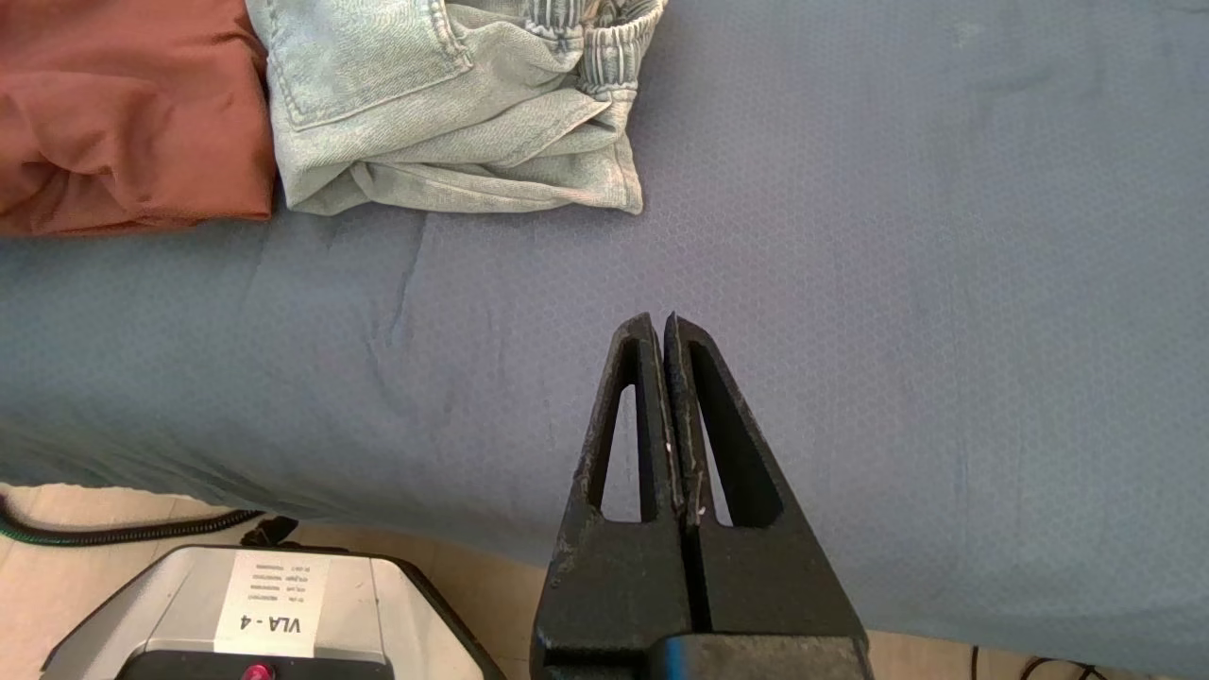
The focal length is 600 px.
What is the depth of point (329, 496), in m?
0.515
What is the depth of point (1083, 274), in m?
0.515
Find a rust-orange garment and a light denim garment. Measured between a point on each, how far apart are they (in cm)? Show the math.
Rust-orange garment: pixel (136, 135), depth ≈ 44.7 cm
Light denim garment: pixel (451, 105), depth ≈ 42.7 cm
Offset across the image ≈ 24.3 cm
Depth offset = 44.7 - 42.7 = 2.0 cm
Distance = √(offset across the image² + depth offset²) = √(24.3² + 2.0²) = 24.4 cm
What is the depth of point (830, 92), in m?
0.569
